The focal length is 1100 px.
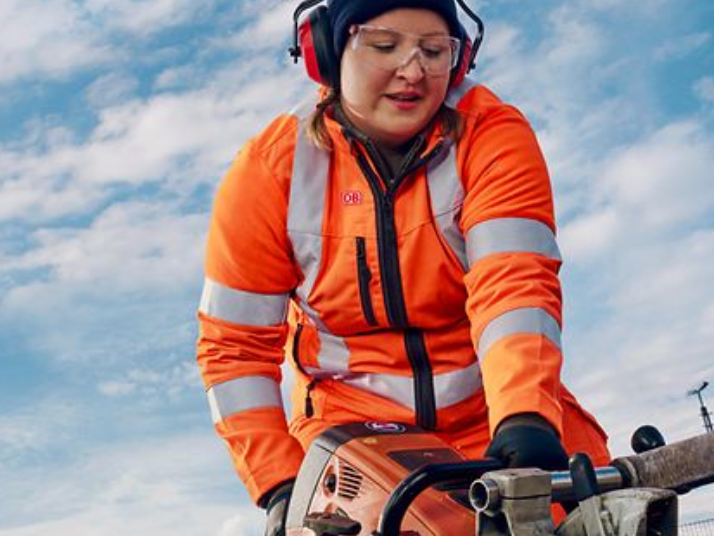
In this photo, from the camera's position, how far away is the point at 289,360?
3.17m

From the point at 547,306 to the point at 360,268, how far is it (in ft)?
1.71

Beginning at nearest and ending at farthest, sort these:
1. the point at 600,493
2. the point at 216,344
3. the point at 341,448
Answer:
the point at 600,493 < the point at 341,448 < the point at 216,344

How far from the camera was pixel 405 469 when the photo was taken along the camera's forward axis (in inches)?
96.1

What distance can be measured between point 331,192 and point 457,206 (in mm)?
357

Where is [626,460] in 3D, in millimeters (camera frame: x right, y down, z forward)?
(653, 466, 2588)

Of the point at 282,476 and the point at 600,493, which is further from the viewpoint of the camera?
the point at 282,476

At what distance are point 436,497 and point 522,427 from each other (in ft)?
0.79

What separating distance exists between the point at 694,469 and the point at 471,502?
1.75 ft

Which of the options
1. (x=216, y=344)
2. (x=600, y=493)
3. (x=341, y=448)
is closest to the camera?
(x=600, y=493)

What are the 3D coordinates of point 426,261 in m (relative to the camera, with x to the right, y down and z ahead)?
(0.18, -0.01, 2.88)

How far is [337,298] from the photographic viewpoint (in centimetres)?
295

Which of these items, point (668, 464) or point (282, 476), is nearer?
point (668, 464)

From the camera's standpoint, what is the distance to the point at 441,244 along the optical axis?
289 cm

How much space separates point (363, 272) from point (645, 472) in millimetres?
895

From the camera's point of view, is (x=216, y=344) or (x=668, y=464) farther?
(x=216, y=344)

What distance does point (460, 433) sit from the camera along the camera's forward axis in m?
2.95

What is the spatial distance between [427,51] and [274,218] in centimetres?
61

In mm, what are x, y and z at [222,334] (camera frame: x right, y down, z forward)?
(-367, 187, 3083)

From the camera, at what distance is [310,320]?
121 inches

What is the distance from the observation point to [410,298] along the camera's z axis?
288 cm

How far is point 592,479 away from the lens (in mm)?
2104

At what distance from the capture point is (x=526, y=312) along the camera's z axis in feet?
8.57
